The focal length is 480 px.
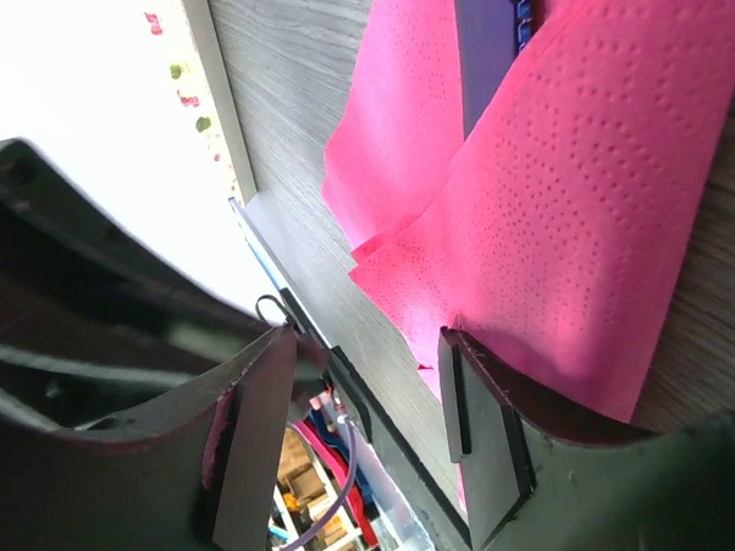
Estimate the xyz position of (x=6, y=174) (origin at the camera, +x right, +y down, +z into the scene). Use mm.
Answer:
(-108, -30, 145)

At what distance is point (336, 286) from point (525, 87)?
0.24 m

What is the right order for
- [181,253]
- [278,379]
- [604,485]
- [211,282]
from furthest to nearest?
[211,282] → [181,253] → [278,379] → [604,485]

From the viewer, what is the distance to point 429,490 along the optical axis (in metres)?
0.35

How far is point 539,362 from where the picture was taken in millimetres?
111

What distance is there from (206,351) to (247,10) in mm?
150

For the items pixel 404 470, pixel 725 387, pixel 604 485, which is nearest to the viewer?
pixel 604 485

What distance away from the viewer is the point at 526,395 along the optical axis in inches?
3.48

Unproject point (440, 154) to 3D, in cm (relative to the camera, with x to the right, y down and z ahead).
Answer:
(1.8, -3.0, 12.1)

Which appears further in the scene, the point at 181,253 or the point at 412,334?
the point at 181,253

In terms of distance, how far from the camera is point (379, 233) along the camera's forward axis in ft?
0.59

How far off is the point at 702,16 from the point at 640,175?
0.02 m

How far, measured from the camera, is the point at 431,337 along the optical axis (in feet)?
0.56

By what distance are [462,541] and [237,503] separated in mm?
293

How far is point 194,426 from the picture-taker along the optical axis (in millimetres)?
70

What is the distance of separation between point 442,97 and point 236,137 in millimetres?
282

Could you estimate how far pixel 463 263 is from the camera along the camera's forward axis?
0.413 ft

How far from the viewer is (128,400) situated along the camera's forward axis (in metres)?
0.16

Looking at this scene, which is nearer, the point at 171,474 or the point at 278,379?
the point at 171,474

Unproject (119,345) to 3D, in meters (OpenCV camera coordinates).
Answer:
(-0.075, 0.021, 0.145)

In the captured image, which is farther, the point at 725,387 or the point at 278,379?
the point at 278,379

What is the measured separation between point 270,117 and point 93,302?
5.63 inches

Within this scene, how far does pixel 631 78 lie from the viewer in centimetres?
6.2
